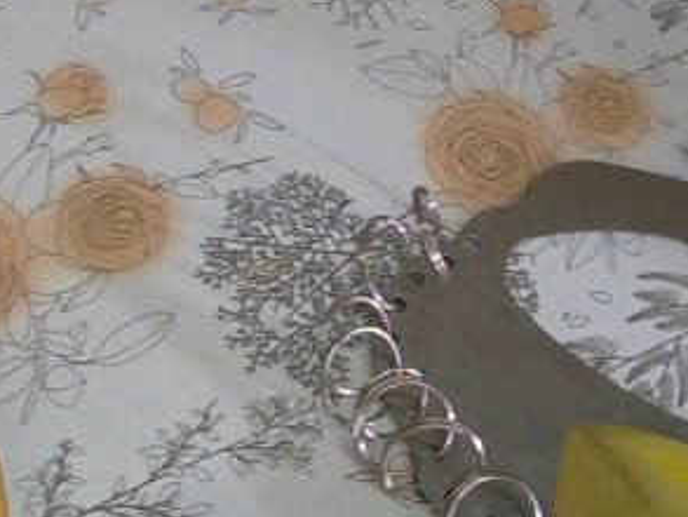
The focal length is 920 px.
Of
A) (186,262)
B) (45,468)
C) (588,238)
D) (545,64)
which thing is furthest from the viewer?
(545,64)

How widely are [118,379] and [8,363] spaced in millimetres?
25

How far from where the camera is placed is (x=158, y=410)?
208 millimetres

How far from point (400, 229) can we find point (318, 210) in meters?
0.02

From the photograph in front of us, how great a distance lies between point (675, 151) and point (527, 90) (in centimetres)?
4.6

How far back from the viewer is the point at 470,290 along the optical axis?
0.783ft

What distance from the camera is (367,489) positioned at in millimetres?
212

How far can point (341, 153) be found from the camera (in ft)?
0.81

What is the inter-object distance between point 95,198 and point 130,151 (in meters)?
0.02

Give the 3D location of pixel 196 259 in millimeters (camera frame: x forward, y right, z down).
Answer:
(225, -37, 0)

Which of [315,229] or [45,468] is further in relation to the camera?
[315,229]

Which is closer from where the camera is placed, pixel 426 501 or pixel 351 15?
pixel 426 501

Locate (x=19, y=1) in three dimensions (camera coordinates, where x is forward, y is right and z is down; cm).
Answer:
(24.4, -9.1, -7.2)

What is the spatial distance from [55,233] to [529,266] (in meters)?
0.12

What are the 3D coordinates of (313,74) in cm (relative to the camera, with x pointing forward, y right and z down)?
(25.6, -0.9, -5.2)

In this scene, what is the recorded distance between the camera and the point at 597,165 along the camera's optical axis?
0.869 feet

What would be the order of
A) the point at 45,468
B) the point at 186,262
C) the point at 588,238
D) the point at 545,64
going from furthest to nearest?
the point at 545,64, the point at 588,238, the point at 186,262, the point at 45,468

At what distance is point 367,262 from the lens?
0.23m

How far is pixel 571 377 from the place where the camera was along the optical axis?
235 millimetres

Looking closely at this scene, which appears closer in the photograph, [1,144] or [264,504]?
[264,504]

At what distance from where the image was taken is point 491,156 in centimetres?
25.8

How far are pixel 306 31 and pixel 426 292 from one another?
0.09 m

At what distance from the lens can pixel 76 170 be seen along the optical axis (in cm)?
22.7
